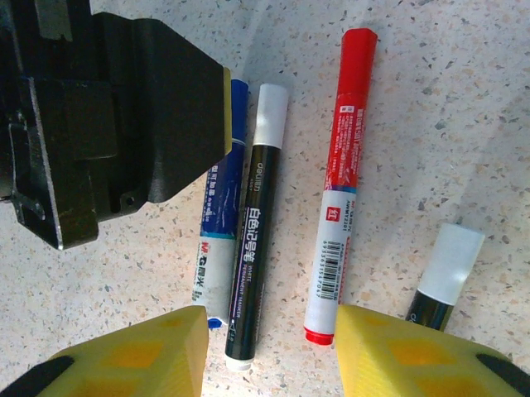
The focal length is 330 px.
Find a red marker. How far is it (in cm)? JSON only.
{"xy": [330, 262], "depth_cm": 14.3}
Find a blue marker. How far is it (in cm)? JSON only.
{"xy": [216, 255], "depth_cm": 16.8}
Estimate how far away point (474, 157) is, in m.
0.138
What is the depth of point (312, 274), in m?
0.149
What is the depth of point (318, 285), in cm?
14.5
